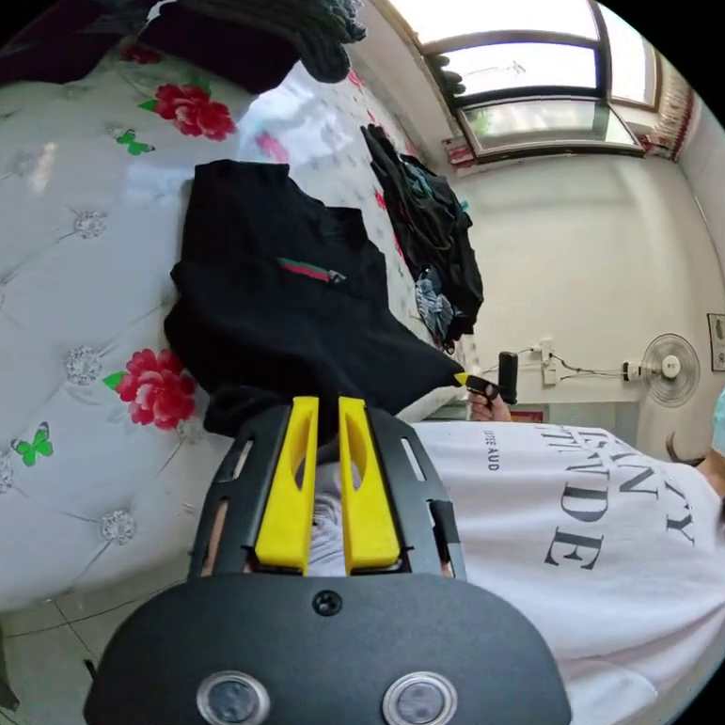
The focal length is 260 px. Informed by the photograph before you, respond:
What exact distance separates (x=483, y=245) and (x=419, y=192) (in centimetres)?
141.7

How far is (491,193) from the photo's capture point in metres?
2.098

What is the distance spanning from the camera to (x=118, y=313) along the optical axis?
0.711 ft

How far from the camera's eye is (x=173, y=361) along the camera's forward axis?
271 millimetres

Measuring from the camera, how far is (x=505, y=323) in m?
2.232

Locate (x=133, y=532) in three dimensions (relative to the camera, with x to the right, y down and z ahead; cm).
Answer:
(-25.1, 18.0, 17.8)

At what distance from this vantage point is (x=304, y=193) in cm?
52.0

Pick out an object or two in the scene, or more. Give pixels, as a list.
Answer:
- white printed tee [593,522]
- black shirt [288,287]
- bed [20,334]

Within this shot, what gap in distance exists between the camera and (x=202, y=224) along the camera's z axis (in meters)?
0.292

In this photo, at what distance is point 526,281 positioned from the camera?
2.080 metres

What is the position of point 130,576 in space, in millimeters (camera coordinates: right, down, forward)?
(-263, 238, 157)

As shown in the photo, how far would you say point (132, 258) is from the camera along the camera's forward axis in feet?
0.757

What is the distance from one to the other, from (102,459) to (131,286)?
199 mm

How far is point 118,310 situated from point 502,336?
2.573 m

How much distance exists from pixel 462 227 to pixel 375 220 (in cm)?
57.2

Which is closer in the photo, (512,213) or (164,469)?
(164,469)

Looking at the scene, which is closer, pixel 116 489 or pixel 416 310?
pixel 116 489
